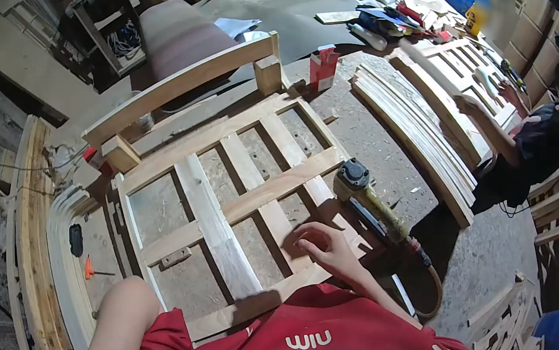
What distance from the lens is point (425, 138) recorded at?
66.7 centimetres

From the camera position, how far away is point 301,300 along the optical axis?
0.40 meters

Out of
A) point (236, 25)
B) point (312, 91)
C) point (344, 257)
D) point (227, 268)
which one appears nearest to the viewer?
point (344, 257)

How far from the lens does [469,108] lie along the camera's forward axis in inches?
25.58

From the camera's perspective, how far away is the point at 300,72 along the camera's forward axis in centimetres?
82.0

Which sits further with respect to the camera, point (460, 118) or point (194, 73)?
point (460, 118)

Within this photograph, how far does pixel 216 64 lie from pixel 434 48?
1.11m

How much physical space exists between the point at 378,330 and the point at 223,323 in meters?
0.38

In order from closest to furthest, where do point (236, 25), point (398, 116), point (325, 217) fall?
point (325, 217), point (398, 116), point (236, 25)

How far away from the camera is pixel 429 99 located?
815 mm

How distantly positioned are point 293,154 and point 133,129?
585 mm

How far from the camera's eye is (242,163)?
0.63 metres

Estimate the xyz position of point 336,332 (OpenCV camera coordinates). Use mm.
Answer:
(82, 205, 263)

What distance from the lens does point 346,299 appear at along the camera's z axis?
357 mm

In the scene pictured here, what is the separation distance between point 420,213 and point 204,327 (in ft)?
2.13

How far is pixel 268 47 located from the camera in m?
0.64

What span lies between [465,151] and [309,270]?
0.74 metres

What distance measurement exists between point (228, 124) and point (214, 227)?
308 mm

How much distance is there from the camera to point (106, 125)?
541 mm

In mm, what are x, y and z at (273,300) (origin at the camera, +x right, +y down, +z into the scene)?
(-9, 282, 493)

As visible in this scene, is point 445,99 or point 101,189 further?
point 445,99

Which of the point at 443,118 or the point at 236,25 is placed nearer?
the point at 443,118

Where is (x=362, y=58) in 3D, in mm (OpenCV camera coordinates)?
(367, -497, 905)
